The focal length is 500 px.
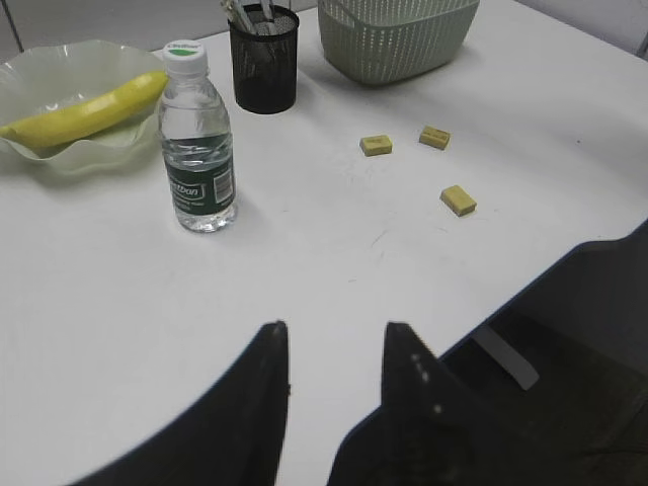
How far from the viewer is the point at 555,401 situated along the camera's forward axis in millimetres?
1159

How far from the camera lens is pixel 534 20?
2.818 feet

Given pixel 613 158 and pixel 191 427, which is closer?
pixel 191 427

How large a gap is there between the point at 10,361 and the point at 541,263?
0.456 m

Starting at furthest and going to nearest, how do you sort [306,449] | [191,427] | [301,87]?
[301,87]
[306,449]
[191,427]

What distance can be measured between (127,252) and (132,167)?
0.121 meters

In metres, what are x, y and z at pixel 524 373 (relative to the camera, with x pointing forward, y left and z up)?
(1.191, -0.476, -0.355)

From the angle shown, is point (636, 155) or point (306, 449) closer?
point (306, 449)

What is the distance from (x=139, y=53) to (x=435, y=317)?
456 mm

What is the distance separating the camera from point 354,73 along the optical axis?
26.42 inches

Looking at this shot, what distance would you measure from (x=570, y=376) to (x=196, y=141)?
1141 mm

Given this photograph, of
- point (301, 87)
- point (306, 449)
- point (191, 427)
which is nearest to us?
point (191, 427)

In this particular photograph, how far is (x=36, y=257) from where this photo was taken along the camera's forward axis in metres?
0.444

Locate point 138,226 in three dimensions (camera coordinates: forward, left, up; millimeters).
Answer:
(477, 178, -3)

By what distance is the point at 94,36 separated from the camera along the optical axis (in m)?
0.649

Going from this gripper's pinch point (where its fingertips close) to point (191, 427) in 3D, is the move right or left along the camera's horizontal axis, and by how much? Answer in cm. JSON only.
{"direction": "left", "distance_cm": 2.2}

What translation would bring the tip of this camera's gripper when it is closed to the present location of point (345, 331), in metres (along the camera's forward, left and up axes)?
(0.290, -0.015, -0.057)

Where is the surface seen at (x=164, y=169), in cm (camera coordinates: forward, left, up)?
(53.7, 17.2, 5.8)

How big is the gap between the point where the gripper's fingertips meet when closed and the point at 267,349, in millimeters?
25

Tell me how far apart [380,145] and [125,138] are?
0.290m

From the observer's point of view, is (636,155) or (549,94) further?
(549,94)

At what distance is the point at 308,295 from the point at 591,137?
0.432m

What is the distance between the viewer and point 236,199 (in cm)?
51.2

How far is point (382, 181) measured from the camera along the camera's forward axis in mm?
544

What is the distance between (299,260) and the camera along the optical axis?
460mm

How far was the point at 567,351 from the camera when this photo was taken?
1248 millimetres

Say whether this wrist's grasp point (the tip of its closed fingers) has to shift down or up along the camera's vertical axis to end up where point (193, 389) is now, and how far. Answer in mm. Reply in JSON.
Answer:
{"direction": "down", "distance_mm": 90}
